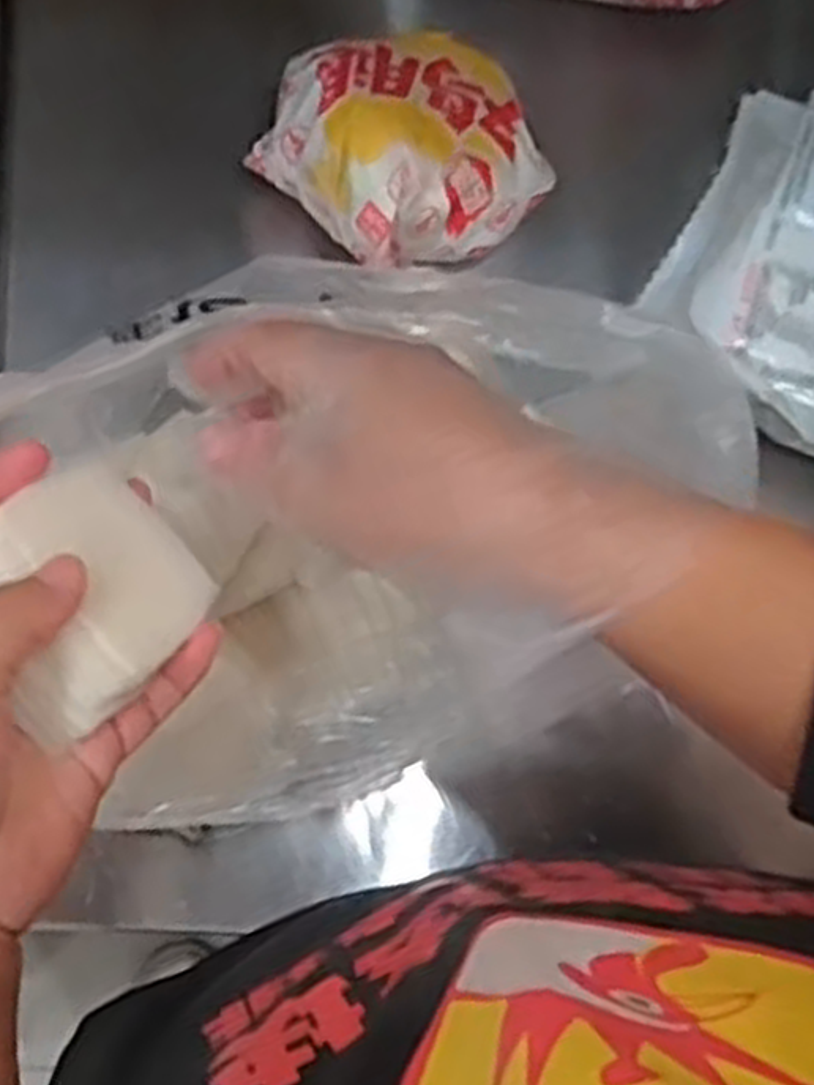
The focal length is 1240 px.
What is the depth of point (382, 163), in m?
0.49
